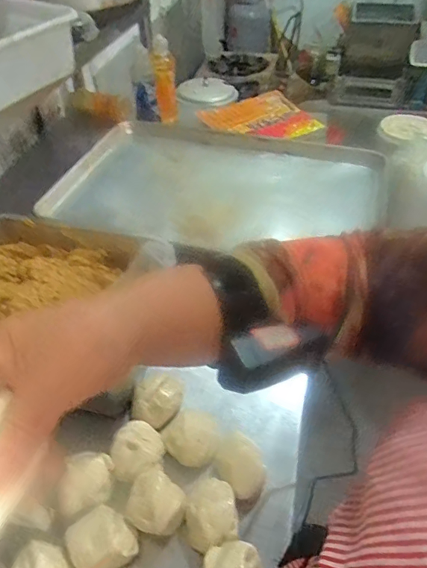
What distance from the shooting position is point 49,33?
723 mm

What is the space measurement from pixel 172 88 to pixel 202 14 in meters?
1.421

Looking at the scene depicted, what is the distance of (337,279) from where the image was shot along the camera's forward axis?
11.91 inches

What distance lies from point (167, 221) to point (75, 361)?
0.587 metres

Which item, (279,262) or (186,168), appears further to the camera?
(186,168)

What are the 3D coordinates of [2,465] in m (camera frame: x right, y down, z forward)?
(-0.104, 0.090, 0.219)

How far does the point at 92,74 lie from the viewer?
1.481m

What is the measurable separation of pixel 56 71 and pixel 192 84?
1237 millimetres

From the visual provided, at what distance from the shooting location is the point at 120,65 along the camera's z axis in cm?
139.3

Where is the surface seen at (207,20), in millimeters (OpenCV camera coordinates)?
(-35, -1444, 2424)

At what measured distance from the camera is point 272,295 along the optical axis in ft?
0.960

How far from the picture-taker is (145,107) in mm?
1170

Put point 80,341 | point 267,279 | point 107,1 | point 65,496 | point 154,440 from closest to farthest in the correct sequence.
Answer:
point 80,341, point 267,279, point 65,496, point 154,440, point 107,1

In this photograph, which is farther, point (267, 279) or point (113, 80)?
point (113, 80)

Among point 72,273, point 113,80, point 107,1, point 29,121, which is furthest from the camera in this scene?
point 113,80

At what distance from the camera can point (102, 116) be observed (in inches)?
49.90

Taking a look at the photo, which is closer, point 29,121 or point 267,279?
point 267,279

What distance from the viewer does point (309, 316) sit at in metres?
0.289

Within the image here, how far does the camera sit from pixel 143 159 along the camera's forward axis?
955mm

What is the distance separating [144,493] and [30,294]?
299mm

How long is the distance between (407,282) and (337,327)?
0.203 feet

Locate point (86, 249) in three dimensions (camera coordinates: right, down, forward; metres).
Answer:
(-0.209, -0.057, 0.727)

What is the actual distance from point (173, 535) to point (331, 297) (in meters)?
0.387
